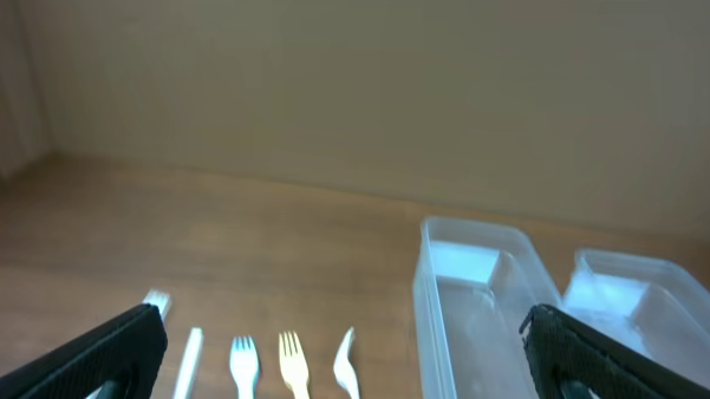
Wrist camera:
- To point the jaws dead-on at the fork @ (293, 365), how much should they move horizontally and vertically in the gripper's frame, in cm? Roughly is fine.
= left 6; down 26
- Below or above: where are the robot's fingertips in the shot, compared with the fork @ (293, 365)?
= above
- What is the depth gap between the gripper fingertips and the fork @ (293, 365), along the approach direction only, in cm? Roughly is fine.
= 20
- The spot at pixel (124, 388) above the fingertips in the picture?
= no
